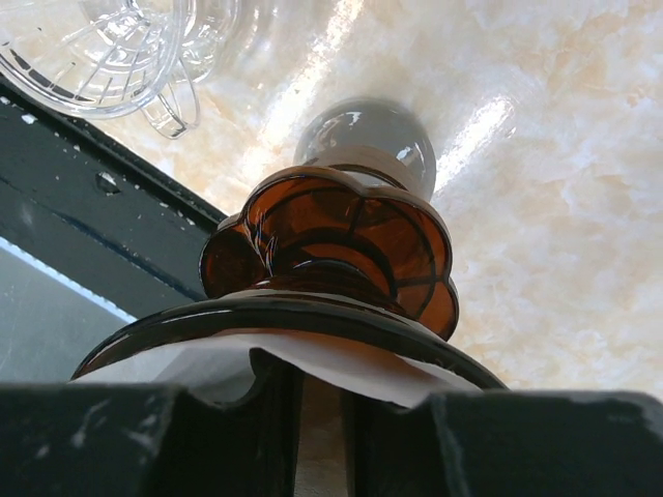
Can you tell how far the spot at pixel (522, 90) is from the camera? 9.1 inches
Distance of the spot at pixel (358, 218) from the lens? 5.2 inches
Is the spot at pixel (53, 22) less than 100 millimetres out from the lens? no
